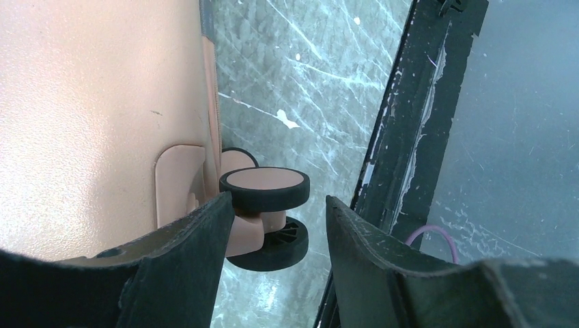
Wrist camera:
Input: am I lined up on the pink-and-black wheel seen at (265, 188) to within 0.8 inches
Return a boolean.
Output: true
